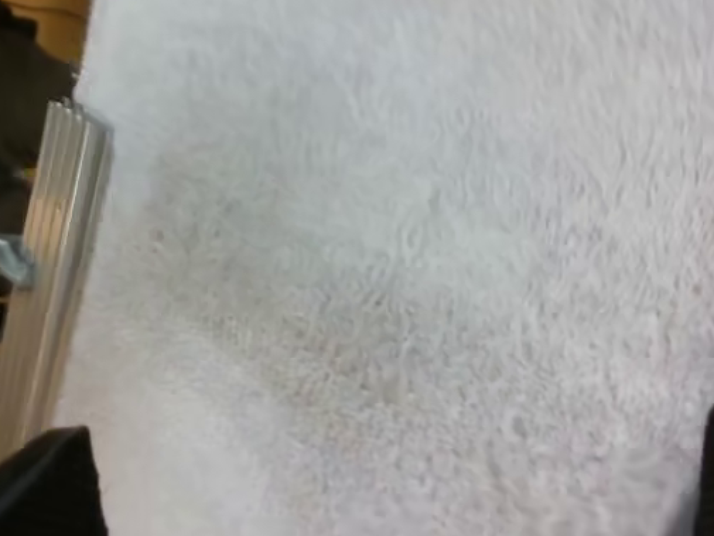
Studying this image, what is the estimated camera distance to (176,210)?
0.45 meters

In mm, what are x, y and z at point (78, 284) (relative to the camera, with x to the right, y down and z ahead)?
(-178, 11, 551)

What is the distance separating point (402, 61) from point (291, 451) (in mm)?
169

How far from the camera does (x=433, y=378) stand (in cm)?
30.5

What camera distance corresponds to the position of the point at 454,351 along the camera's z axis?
0.30m

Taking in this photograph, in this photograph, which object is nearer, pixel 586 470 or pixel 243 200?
pixel 586 470

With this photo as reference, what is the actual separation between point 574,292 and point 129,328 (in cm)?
30.5

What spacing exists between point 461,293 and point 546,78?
0.251ft

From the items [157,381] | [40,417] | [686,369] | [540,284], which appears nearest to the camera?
[686,369]

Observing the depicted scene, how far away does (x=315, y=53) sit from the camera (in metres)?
0.36

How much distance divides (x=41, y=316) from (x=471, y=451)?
1.247 ft

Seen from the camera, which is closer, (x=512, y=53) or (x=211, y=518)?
(x=512, y=53)

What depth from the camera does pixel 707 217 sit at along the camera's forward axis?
0.23m

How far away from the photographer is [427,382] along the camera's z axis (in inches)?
12.09

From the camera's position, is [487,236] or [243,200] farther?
[243,200]

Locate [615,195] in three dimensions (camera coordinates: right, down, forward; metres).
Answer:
(0.074, -0.021, 0.249)

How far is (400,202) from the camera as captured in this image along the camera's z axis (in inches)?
12.53

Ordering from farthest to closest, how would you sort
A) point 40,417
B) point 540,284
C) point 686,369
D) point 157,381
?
point 40,417, point 157,381, point 540,284, point 686,369

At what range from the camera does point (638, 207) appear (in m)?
0.24

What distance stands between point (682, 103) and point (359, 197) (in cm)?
13.6

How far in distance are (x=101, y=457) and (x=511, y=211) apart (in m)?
0.34

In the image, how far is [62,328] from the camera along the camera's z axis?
1.859 ft

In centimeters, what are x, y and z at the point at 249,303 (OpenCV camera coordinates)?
(-5.0, 1.6, 39.7)
